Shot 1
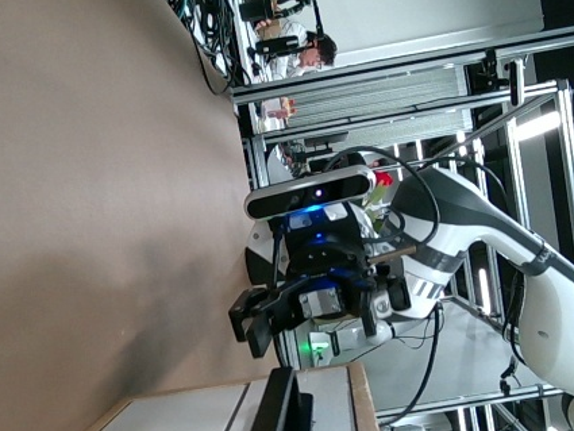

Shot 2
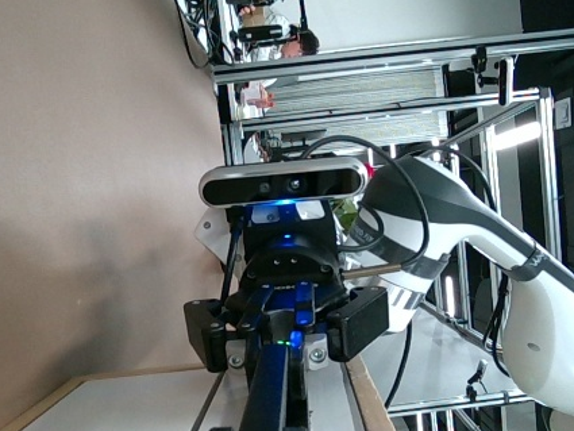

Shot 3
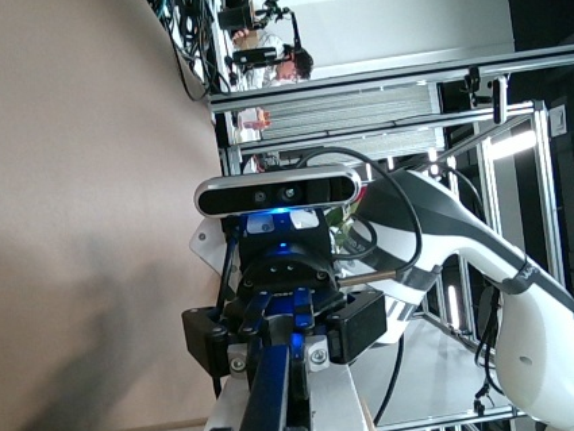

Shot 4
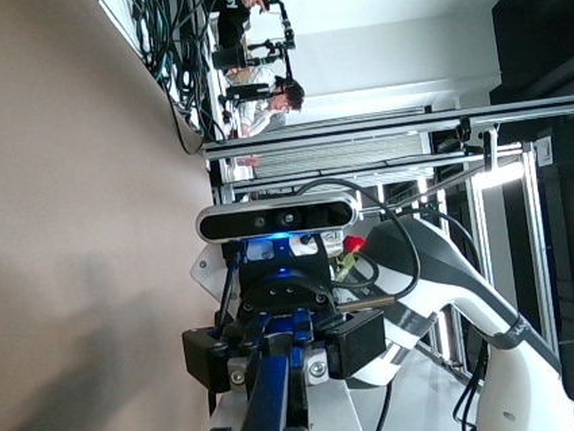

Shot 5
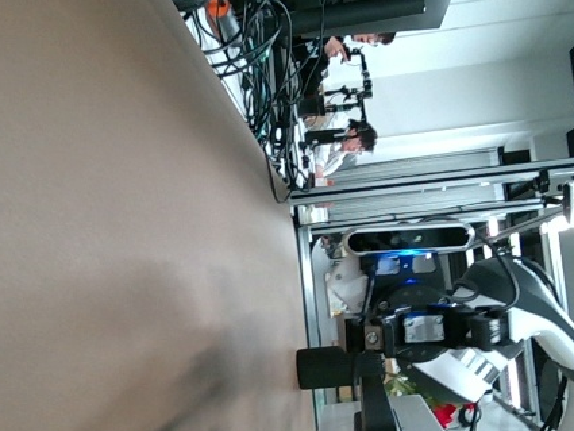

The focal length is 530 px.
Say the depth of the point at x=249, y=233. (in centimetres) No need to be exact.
79

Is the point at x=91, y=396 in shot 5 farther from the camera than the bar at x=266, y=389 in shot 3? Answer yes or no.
Yes

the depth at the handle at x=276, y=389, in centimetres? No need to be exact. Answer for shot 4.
18

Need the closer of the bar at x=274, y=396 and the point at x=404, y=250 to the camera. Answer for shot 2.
bar at x=274, y=396

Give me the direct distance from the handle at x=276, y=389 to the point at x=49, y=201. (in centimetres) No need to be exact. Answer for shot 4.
30

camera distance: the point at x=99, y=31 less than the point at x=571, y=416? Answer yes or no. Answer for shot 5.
Yes

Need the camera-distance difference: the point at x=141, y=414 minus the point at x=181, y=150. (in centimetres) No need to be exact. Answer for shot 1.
-41

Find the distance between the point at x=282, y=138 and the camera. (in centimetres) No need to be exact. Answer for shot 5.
129

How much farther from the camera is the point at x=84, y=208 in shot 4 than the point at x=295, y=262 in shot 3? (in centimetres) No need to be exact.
14

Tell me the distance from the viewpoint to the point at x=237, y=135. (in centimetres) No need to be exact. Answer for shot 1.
142

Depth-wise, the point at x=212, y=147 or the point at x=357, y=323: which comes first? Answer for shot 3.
point at x=357, y=323

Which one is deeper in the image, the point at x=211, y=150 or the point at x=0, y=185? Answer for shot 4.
point at x=211, y=150

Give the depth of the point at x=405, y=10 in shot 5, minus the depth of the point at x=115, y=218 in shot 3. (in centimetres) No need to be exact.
47

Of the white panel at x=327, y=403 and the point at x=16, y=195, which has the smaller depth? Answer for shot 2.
white panel at x=327, y=403

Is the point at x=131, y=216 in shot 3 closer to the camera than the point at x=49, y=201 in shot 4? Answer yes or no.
No

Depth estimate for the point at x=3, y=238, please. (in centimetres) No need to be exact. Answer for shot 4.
33

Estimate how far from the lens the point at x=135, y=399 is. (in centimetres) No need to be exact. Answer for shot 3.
50

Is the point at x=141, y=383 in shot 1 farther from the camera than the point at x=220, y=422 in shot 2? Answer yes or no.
Yes

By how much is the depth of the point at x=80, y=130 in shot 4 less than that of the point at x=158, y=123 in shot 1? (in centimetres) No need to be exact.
20

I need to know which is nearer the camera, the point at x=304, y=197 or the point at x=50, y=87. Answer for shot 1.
point at x=50, y=87

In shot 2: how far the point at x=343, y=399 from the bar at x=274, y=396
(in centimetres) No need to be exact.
12

